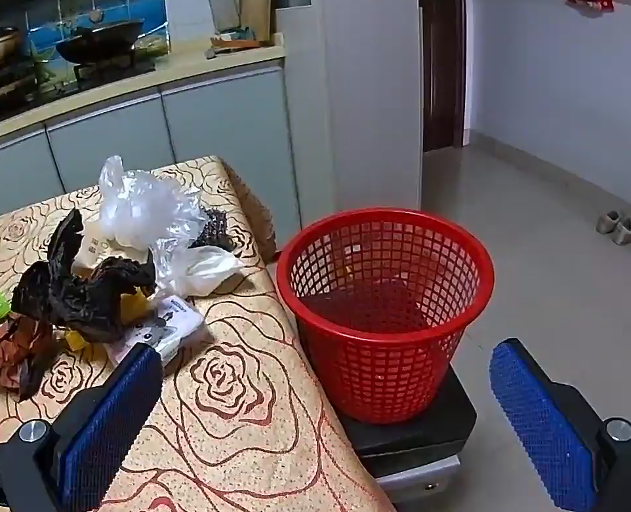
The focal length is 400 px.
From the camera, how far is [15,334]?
25.4 centimetres

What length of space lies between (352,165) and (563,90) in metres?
1.378

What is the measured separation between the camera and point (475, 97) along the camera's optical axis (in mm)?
2232

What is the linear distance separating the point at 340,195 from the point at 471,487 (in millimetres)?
859

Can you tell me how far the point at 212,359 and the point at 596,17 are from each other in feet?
6.662

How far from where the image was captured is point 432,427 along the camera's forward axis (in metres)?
0.423

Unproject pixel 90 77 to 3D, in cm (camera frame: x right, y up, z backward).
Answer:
(-76.1, 58.5, -110.5)

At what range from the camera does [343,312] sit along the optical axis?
50.4cm

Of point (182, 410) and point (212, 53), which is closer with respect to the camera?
point (182, 410)

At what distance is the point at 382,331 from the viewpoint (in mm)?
534

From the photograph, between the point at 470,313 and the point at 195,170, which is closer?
the point at 470,313

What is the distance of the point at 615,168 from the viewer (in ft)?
4.978

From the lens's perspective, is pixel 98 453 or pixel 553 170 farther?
pixel 553 170

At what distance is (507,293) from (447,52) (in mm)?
1525

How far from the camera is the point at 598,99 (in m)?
1.465

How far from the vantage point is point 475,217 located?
169.0 centimetres

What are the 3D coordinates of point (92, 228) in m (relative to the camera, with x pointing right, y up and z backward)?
(-0.217, 0.024, -0.351)
